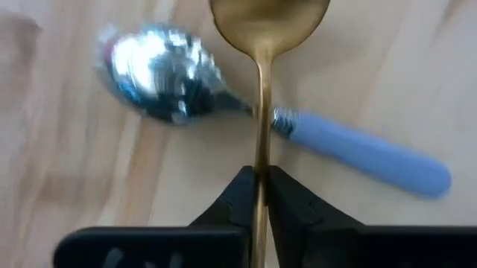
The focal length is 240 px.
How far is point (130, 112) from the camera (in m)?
0.098
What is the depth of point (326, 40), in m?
0.096
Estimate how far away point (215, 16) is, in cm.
8.5
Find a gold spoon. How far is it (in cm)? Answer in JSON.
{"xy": [262, 45], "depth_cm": 8.7}
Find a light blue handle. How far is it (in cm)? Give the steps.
Pixel: (358, 149)
Endpoints: (365, 171), (378, 139)
Apparent span = √((378 - 365)² + (171 - 139)²) = 35 px
Real span ≈ 1.6 cm
Distance from the camera = focal length × real span / apparent span = 240 × 1.6 / 35 = 11.0 cm
